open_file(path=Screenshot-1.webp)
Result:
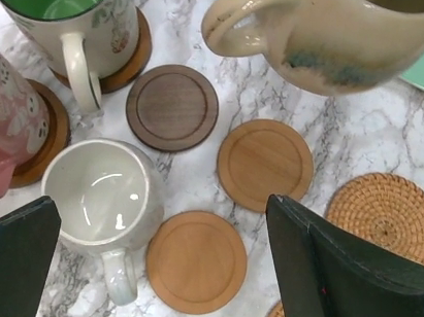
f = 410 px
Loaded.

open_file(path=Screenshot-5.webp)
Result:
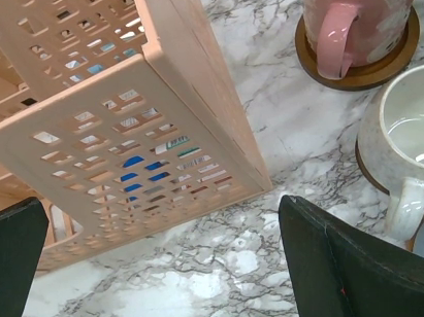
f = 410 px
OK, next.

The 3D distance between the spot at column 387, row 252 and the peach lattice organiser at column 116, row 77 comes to 10.0 centimeters.
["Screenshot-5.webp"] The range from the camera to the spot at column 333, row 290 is 10.2 centimeters.
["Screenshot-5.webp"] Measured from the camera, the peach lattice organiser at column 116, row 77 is 14.0 centimeters away.
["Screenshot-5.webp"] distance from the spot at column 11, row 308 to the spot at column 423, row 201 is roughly 25.5 centimeters
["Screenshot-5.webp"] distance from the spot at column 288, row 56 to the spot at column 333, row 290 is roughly 34.4 centimeters
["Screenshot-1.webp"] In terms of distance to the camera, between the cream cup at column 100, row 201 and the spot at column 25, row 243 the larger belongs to the cream cup at column 100, row 201.
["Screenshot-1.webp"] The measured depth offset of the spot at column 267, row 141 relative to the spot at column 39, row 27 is 10.6 centimeters.
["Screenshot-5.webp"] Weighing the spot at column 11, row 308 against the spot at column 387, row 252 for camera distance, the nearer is the spot at column 387, row 252.
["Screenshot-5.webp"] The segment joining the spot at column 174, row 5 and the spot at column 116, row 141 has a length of 8.5 centimeters.
